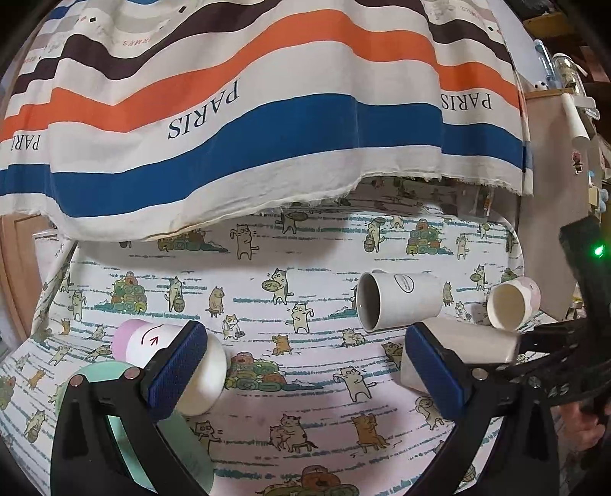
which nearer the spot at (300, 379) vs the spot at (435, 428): The spot at (435, 428)
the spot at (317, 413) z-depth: 17.5 centimeters
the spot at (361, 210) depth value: 36.9 centimeters
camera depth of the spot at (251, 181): 21.6 centimeters
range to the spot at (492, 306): 29.6 centimeters
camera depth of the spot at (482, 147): 30.0 centimeters
